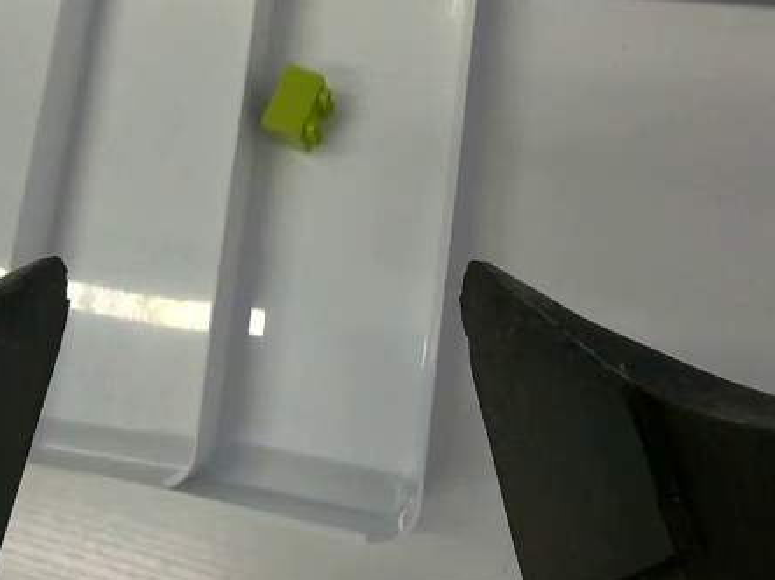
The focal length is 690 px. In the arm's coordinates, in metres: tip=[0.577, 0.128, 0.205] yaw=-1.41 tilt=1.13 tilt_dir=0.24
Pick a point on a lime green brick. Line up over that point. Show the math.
Lime green brick: at (300, 106)
Spot straight below the gripper: (339, 324)
Offset right in the image ≈ -0.014 m
Offset up in the image ≈ 0.099 m
Image right, in the arm's axes = (cos(yaw), sin(yaw)) = (cos(-1.41), sin(-1.41)) = (0.160, -0.987)
Image up, in the arm's axes = (-sin(yaw), cos(yaw)) = (0.987, 0.160)
Move = offset right × image right + offset up × image up = -0.014 × (0.160, -0.987) + 0.099 × (0.987, 0.160) = (0.095, 0.030) m
Goal = tip + move = (0.577, 0.128) + (0.095, 0.030) = (0.672, 0.158) m
Length of the move = √(0.095² + 0.030²) = 0.100 m
Lined up before moving (within 0.02 m)? 0.100 ≥ 0.02, so no
